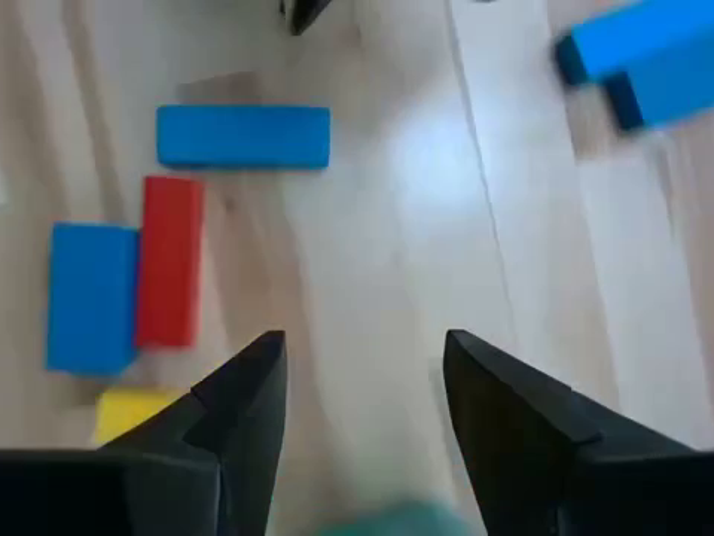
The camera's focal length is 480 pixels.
What depth does the camera see the surface at <667, 419> at?
243 millimetres
depth of the surface at <493, 88>
228 millimetres
quick q: the surface at <488, 450> under 50 millimetres from the cam?
no
the camera and the surface at <229, 259> less than 280 millimetres apart?
yes
distance from camera to the surface at <51, 140>?
208 millimetres
The surface at <412, 492> — depth?
231 millimetres
What's the straight distance from the surface at <488, 450> over to the surface at <24, 276>?
216 millimetres
How far away does the surface at <24, 276> sit from the point where this was shot?
209 millimetres
